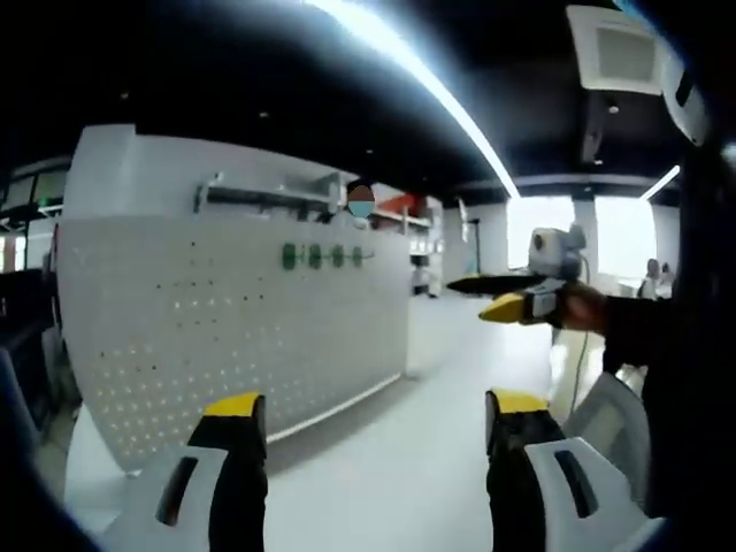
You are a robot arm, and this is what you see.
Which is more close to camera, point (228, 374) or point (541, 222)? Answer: Point (228, 374)
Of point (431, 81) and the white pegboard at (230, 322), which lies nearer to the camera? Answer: The white pegboard at (230, 322)
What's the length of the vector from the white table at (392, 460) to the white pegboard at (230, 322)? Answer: Approximately 32 cm
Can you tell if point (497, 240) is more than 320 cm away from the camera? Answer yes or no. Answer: Yes
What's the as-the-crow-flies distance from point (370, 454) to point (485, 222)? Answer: Approximately 536 cm
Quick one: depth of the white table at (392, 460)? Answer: Approximately 31 cm
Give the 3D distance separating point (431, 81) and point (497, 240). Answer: Approximately 393 cm
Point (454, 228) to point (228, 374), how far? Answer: Approximately 515 cm
